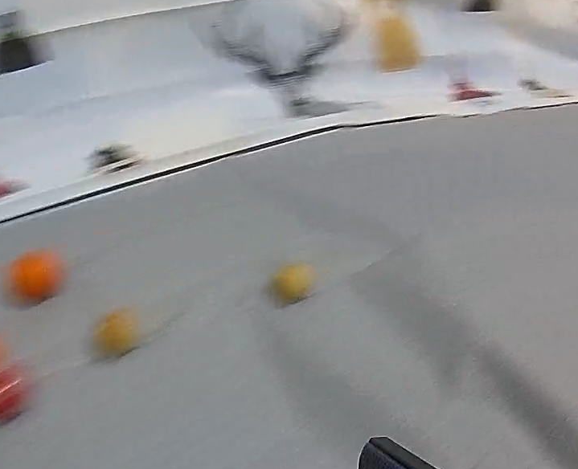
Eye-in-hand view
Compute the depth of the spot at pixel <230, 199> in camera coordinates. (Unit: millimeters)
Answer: Approx. 509 mm
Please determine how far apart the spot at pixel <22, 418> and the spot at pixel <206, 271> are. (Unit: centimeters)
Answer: Approx. 17 cm
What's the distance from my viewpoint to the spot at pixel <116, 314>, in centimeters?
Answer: Approx. 36 cm
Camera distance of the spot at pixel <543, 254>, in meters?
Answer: Approx. 0.45 m
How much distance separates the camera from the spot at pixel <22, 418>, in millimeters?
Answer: Approx. 304 mm
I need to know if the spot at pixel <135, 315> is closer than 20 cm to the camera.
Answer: No
